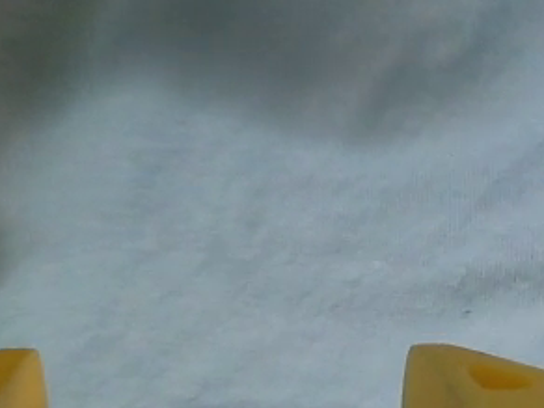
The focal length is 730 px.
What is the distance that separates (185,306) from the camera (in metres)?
0.129

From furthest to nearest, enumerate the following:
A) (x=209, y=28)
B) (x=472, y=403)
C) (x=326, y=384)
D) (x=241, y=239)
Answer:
(x=326, y=384) → (x=241, y=239) → (x=209, y=28) → (x=472, y=403)

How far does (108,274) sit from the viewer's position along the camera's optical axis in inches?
4.77

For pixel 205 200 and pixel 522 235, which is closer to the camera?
pixel 205 200

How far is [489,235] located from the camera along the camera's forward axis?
14.1 centimetres

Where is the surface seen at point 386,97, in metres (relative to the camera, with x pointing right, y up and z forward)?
(0.019, 0.018, 0.120)

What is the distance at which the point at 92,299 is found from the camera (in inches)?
4.83

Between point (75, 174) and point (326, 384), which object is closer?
point (75, 174)

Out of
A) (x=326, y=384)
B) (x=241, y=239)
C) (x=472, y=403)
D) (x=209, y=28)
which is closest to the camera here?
(x=472, y=403)

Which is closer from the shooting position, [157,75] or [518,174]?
[157,75]

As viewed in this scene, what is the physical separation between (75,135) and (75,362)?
0.043 m

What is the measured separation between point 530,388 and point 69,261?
0.232ft

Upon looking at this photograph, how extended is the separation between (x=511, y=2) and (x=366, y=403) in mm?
84

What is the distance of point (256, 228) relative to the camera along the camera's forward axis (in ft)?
0.410

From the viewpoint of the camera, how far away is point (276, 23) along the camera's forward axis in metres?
0.108

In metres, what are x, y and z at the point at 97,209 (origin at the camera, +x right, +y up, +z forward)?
(-0.028, -0.001, 0.115)

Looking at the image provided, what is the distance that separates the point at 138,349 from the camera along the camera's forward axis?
13.1cm

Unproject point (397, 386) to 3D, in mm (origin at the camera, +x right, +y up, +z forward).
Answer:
(25, -36, 154)

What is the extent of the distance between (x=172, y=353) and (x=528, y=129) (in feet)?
0.245

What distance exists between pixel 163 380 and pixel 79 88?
5.9 centimetres

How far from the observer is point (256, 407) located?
0.146 meters

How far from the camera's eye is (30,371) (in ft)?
0.284

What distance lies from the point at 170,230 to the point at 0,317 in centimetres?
3.1
